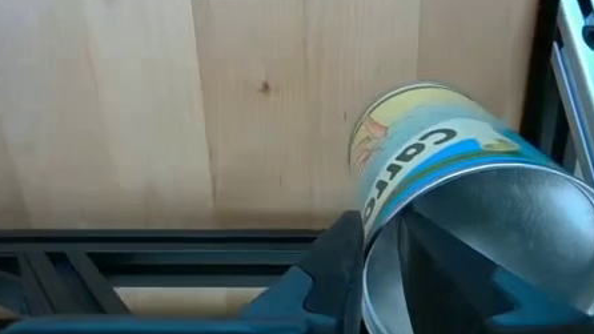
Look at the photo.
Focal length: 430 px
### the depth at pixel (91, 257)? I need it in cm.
20.2 cm from the camera.

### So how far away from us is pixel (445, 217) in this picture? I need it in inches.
Somewhere near 4.7 in.

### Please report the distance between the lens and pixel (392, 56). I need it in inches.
Somewhere near 6.8 in.

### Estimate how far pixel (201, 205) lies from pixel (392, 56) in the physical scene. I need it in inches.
It comes to 4.3 in.

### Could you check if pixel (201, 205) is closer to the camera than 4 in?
Nope

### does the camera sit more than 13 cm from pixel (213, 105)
Yep

